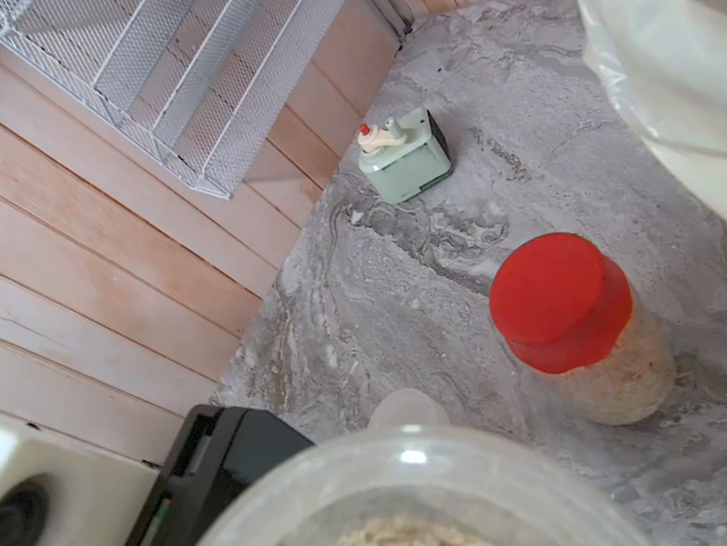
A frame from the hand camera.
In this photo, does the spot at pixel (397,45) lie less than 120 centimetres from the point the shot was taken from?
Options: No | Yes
Yes
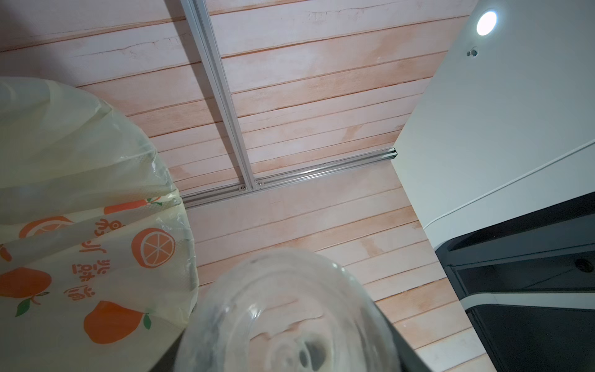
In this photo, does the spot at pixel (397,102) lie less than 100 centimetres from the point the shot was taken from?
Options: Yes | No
Yes
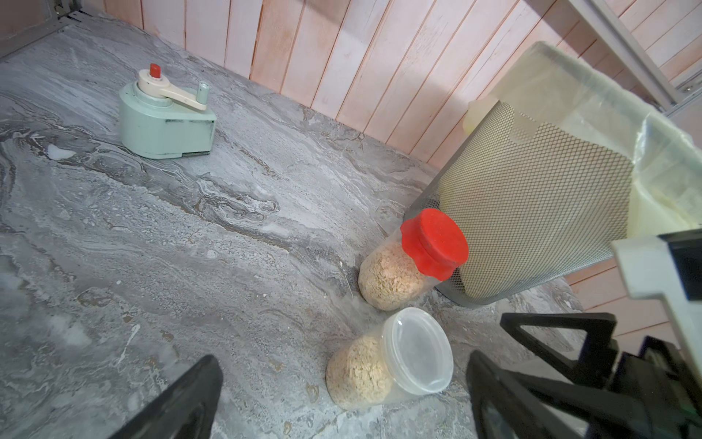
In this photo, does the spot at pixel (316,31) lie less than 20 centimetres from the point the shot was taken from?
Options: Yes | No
No
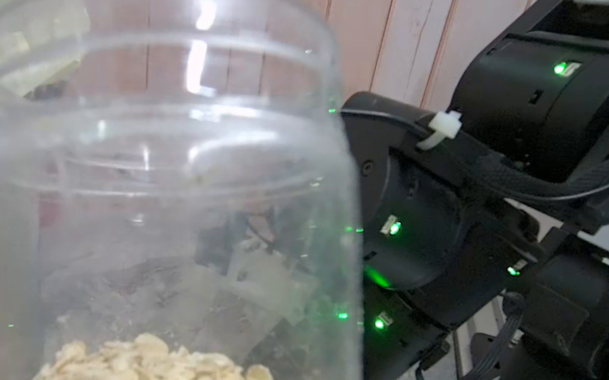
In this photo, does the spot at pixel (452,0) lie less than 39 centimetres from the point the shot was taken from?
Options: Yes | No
No
